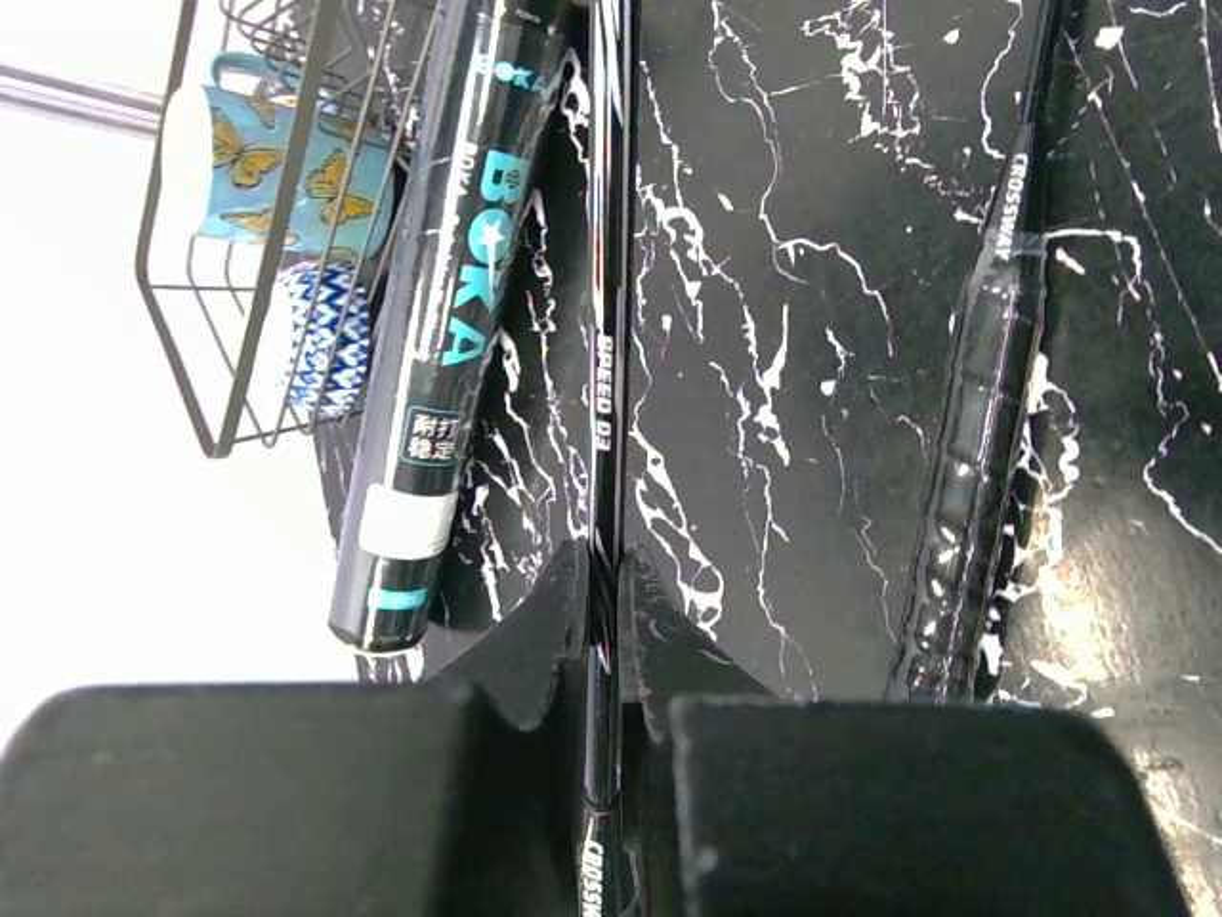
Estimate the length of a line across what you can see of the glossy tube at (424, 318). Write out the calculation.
Physical span ≈ 6.0 cm
Edge pixels: (386, 311), (495, 331)
Apparent span = √((495 − 386)² + (331 − 311)²) = 111 px
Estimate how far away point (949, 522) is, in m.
0.240
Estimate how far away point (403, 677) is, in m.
0.554
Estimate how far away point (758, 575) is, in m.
0.320
